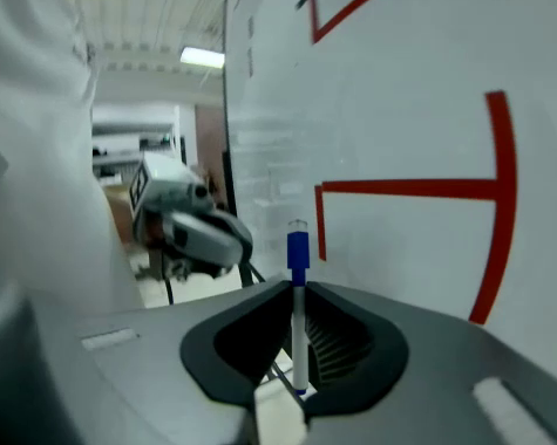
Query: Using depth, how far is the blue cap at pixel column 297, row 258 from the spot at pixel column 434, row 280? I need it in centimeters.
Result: 9.2 centimeters.
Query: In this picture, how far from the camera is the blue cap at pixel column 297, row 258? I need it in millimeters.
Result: 126 millimeters.
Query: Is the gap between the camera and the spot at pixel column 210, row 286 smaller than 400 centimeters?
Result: Yes.
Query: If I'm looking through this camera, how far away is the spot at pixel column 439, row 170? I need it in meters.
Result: 0.069 meters.
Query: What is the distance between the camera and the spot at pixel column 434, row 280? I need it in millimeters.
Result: 85 millimeters.
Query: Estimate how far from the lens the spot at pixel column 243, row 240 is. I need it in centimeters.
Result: 17.7 centimeters.
